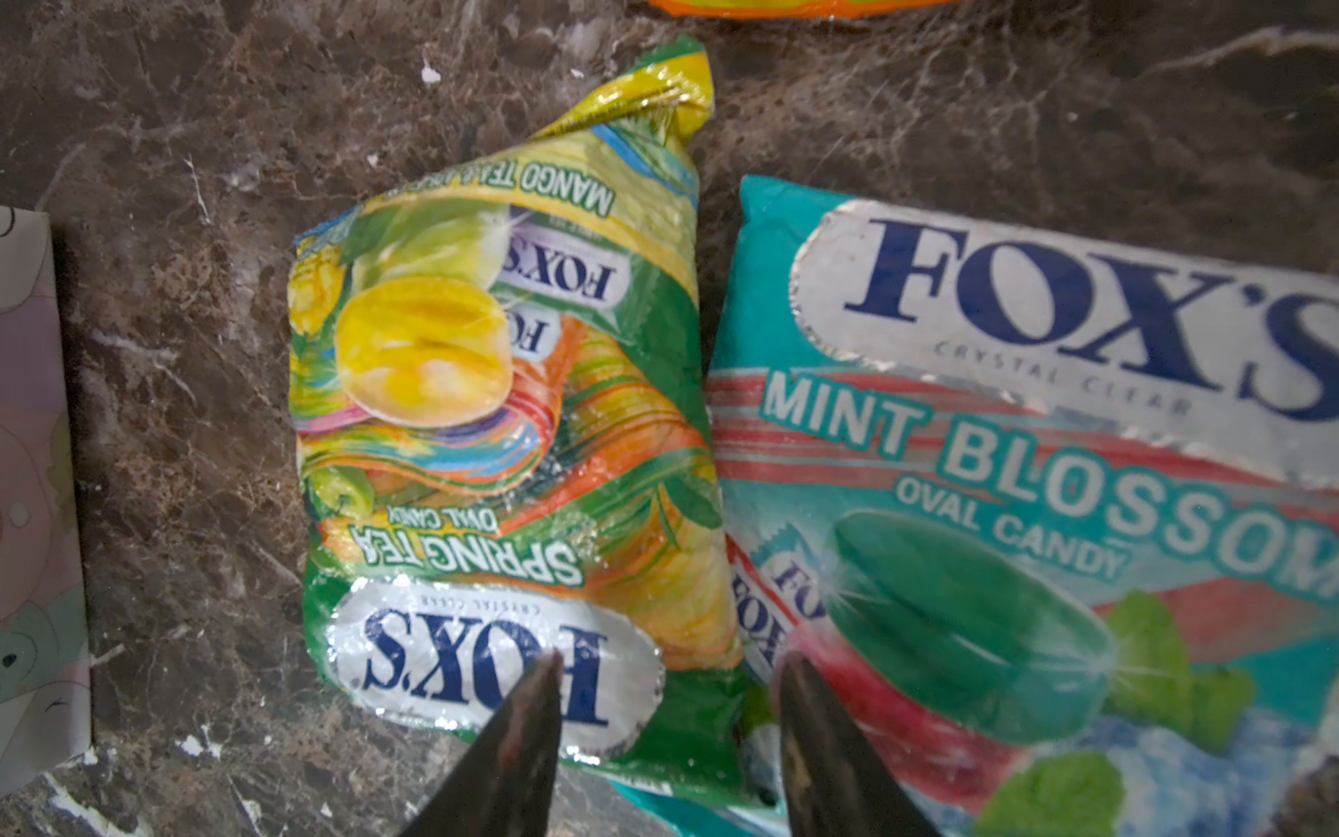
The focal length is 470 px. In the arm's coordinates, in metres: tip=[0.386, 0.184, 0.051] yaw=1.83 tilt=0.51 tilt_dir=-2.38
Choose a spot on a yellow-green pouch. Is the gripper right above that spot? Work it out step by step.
Yellow-green pouch: pixel (499, 434)
Spot straight below the gripper: (671, 664)
Error right in the picture ≈ -0.037 m
Error up in the picture ≈ 0.046 m
Picture right, in the arm's axes = (cos(yaw), sin(yaw)) = (cos(1.83), sin(1.83)) = (-0.256, 0.967)
Picture up, in the arm's axes = (-sin(yaw), cos(yaw)) = (-0.967, -0.256)
Move = error right · picture right + error up · picture up = -0.037 · (-0.256, 0.967) + 0.046 · (-0.967, -0.256) = (-0.035, -0.048) m
Goal = tip + move = (0.386, 0.184) + (-0.035, -0.048) = (0.351, 0.136) m
Distance to move = √((-0.035)² + (-0.048)²) = 0.059 m
Lined up (within 0.02 m)? 0.059 ≥ 0.02, so no
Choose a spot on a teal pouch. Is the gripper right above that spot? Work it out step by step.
Teal pouch: pixel (1015, 508)
Spot straight below the gripper: (671, 664)
Error right in the picture ≈ 0.063 m
Error up in the picture ≈ 0.035 m
Picture right, in the arm's axes = (cos(yaw), sin(yaw)) = (cos(1.83), sin(1.83)) = (-0.256, 0.967)
Picture up, in the arm's axes = (-sin(yaw), cos(yaw)) = (-0.967, -0.256)
Move = error right · picture right + error up · picture up = 0.063 · (-0.256, 0.967) + 0.035 · (-0.967, -0.256) = (-0.050, 0.052) m
Goal = tip + move = (0.386, 0.184) + (-0.050, 0.052) = (0.336, 0.236) m
Distance to move = √((-0.050)² + 0.052²) = 0.072 m
Lined up (within 0.02 m)? 0.072 ≥ 0.02, so no
